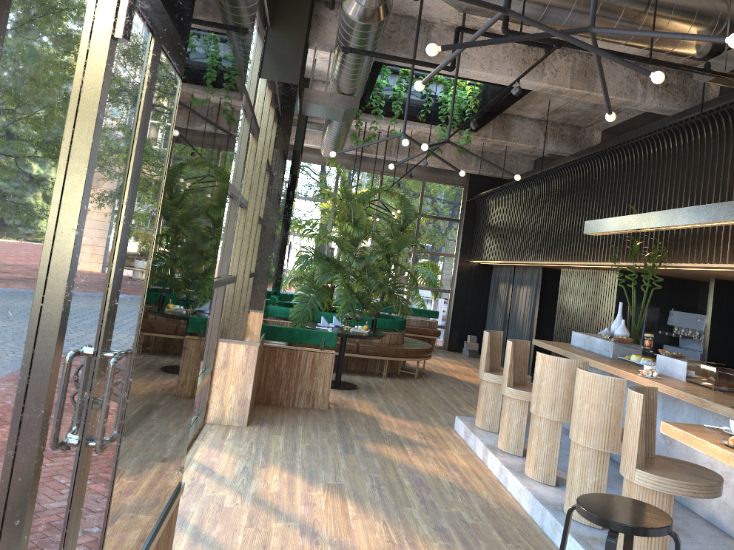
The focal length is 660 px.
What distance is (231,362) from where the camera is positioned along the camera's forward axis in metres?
6.34

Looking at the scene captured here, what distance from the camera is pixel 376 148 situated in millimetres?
13587

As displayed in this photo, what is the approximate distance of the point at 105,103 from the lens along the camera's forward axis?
1.39m

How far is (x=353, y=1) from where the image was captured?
488 cm

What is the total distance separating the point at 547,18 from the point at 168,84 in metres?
3.80

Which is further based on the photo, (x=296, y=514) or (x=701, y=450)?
(x=296, y=514)

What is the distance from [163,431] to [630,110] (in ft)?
30.0

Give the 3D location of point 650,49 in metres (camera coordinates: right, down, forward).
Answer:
(2.14, -1.71, 4.71)

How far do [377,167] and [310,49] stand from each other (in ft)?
19.2

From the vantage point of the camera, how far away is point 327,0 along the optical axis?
23.1ft

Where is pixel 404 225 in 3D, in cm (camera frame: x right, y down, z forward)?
(63, -84, 1103)

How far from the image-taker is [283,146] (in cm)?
633

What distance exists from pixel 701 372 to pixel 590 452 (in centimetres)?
126

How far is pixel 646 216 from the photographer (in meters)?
5.92

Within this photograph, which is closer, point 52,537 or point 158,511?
point 52,537

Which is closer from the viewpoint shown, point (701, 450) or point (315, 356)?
point (701, 450)

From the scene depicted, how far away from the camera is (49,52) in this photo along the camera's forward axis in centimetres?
138

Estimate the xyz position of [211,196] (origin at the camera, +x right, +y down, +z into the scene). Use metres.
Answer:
(-0.48, -0.25, 2.07)

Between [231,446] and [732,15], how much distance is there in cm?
516

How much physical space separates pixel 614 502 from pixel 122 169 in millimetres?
2615

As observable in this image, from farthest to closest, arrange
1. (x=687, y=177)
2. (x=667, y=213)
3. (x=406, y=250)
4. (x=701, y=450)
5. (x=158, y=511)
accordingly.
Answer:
(x=406, y=250) > (x=687, y=177) > (x=667, y=213) > (x=701, y=450) > (x=158, y=511)

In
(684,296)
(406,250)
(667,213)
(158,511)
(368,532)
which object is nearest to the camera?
(158,511)

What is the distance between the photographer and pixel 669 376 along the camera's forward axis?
527 centimetres
